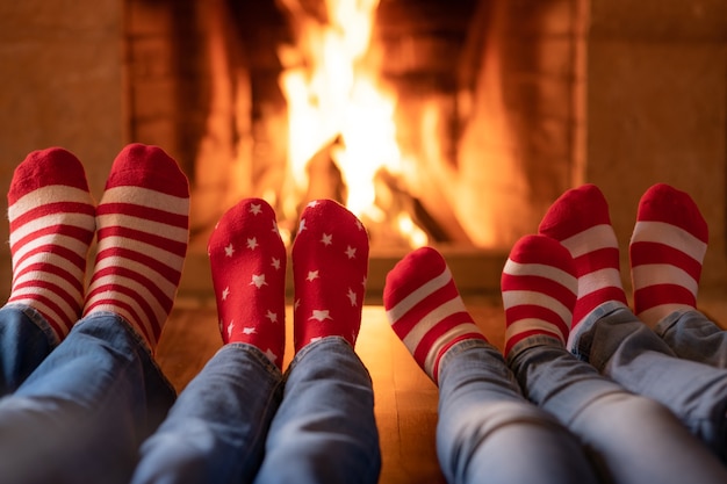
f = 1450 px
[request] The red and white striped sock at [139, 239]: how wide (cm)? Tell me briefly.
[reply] About 10 centimetres.
